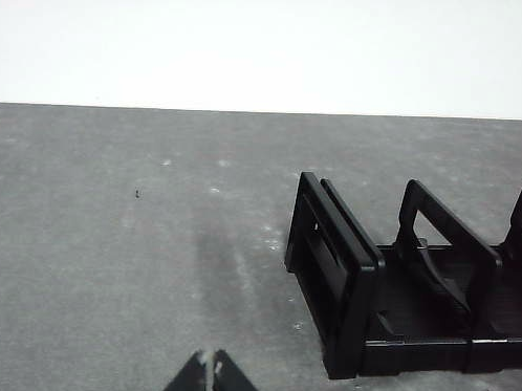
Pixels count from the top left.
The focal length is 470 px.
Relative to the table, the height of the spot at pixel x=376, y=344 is 0.023 meters.
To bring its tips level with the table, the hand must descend 0.116 meters.
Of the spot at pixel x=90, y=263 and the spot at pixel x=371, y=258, the spot at pixel x=90, y=263 is lower.
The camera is 0.208 meters above the table.
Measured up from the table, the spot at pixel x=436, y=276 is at 0.027 meters.
